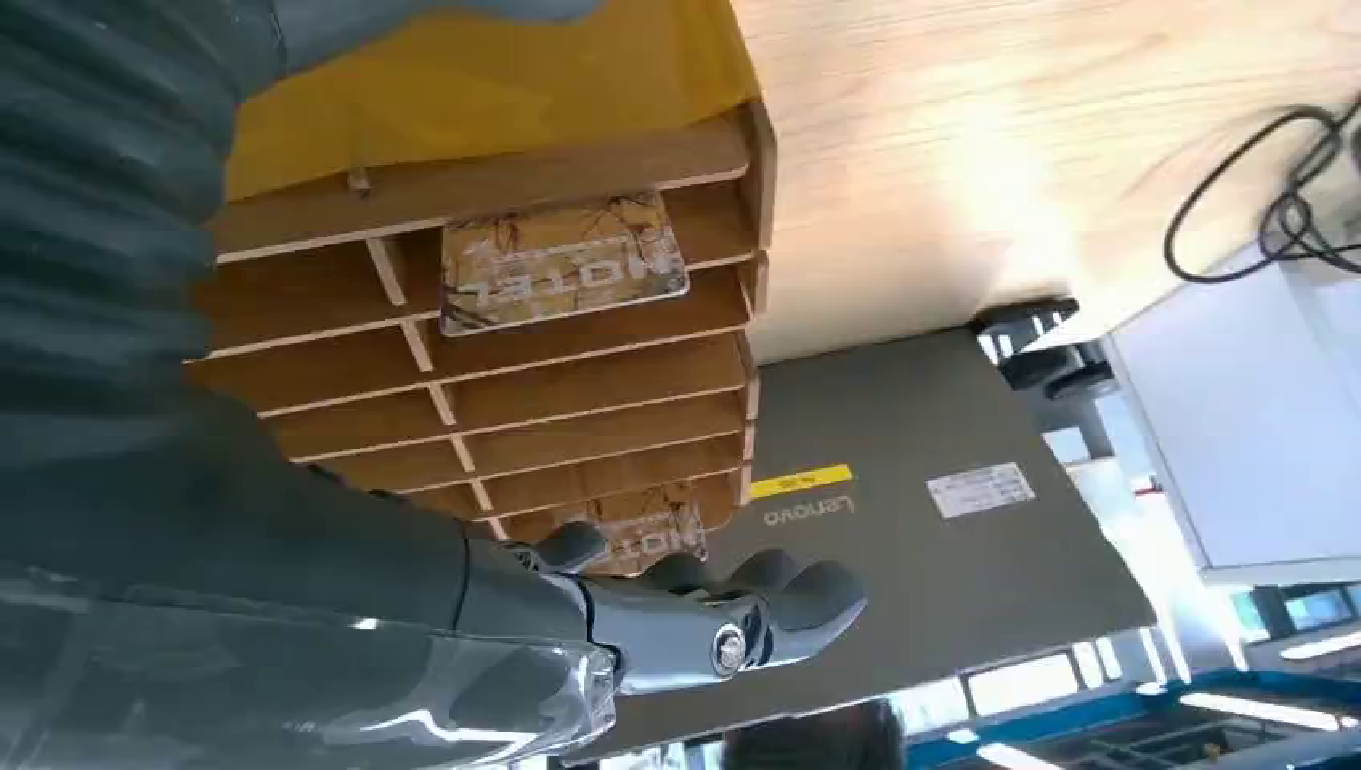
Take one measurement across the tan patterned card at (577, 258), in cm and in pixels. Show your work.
Actual size ~ 5.5 cm
Opposite edges: (443, 282), (677, 241)
Size in pixels = sqrt((677 - 443)**2 + (282 - 241)**2) = 238 px
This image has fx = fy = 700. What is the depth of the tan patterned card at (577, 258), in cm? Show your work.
Depth = focal length * actual size / size in pixels = 700 * 5.5 / 238 = 16.2 cm
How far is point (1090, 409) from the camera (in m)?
3.017
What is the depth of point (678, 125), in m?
0.183
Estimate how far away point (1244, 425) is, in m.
0.571
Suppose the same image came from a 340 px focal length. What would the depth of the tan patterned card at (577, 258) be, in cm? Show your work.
Depth = focal length * actual size / size in pixels = 340 * 5.5 / 238 = 7.9 cm
